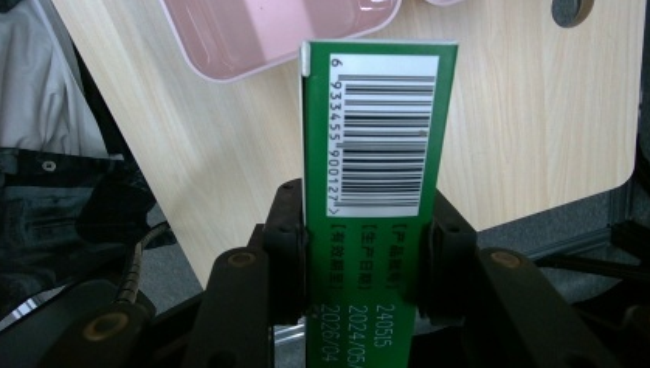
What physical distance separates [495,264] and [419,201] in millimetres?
20

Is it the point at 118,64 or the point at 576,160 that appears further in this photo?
the point at 576,160

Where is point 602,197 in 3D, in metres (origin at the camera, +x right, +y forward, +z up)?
(1.006, 1.210, -0.050)

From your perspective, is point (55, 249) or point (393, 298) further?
point (55, 249)

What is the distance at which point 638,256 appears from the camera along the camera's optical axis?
4.158 feet

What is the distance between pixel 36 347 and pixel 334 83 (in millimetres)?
413

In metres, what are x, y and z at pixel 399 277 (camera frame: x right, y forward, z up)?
(0.019, 0.084, -0.023)

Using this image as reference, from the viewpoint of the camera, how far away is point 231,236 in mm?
420

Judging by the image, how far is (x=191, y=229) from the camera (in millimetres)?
411

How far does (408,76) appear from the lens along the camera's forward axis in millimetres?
67

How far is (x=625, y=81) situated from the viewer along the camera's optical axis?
406 millimetres

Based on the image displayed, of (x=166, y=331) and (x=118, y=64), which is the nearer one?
(x=166, y=331)

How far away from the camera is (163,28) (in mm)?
334

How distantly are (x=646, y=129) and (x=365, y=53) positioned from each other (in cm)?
152.2

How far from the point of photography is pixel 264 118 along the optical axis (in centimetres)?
37.6

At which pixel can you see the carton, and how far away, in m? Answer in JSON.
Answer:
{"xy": [369, 138], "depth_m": 0.072}

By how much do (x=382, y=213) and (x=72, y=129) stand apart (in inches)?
18.26

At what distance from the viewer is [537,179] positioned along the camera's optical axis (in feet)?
1.44
